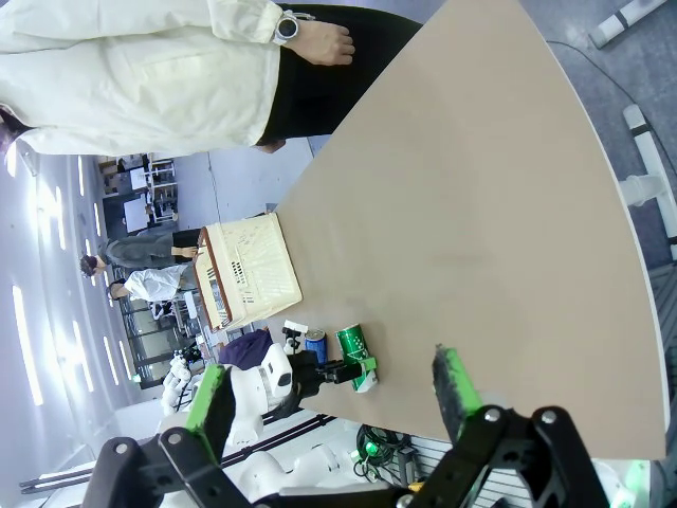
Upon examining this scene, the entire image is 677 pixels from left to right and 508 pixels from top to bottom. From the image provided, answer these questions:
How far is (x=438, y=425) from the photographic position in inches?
24.27

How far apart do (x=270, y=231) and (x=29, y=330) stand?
362.4 centimetres

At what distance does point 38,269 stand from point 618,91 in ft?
17.255

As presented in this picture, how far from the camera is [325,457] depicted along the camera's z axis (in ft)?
3.553

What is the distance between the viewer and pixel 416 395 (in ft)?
2.158

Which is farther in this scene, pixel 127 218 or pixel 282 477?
pixel 127 218

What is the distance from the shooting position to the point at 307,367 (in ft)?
2.238

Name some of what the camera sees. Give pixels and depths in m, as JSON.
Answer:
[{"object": "basket", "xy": [249, 270], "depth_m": 0.962}, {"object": "green can", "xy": [354, 343], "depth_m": 0.749}]

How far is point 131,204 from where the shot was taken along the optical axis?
6.493m

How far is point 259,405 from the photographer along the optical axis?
0.634 meters

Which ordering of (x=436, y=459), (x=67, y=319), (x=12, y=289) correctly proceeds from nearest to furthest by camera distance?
(x=436, y=459) < (x=12, y=289) < (x=67, y=319)

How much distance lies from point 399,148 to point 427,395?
0.418m

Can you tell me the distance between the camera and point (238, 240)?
3.175 ft

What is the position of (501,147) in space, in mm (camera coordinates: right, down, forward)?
(193, -135, 404)

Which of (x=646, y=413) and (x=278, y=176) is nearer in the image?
(x=646, y=413)

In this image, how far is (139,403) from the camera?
237.05 inches

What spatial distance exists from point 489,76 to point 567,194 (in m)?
0.167

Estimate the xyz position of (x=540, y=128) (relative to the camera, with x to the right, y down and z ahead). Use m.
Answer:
(0.220, -0.145, 0.354)
